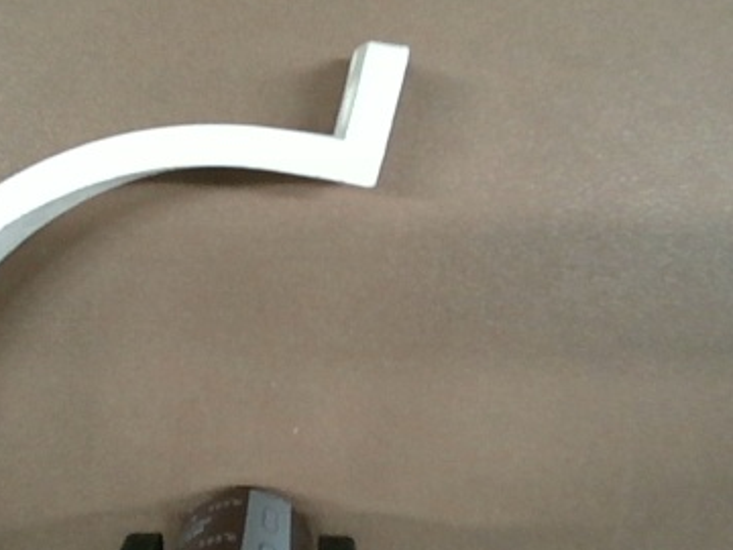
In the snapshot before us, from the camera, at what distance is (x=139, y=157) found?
136mm

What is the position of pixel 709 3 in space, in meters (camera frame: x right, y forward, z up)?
(0.069, 0.171, 0.055)

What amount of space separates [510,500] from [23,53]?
0.14 meters

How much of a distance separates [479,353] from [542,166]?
41 mm

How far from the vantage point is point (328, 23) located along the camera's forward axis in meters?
0.16

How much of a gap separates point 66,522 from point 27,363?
0.114ft

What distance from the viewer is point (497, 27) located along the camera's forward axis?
0.17 m

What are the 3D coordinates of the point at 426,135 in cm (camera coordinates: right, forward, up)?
(1.2, 16.5, 2.8)

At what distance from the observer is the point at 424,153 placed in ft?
0.54

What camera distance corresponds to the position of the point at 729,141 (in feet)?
0.57

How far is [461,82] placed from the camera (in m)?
0.17

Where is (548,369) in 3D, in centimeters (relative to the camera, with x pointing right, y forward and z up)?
(3.8, 17.1, -2.0)

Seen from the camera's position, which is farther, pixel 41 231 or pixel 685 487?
pixel 685 487

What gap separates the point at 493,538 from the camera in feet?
0.56

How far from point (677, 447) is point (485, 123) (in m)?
0.08

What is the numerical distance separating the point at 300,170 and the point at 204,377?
0.05 m

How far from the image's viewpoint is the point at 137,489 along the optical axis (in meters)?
0.16

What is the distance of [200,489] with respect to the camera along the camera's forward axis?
163mm

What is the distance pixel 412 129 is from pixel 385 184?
1.2 cm
